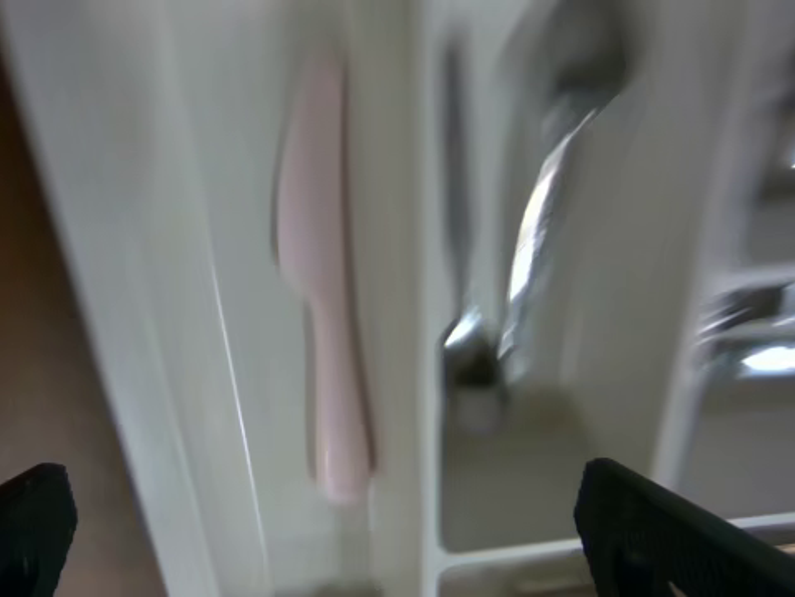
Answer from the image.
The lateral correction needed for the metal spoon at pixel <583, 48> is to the right.
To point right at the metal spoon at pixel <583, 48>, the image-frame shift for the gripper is up.
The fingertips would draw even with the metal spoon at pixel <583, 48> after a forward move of 4.0 inches.
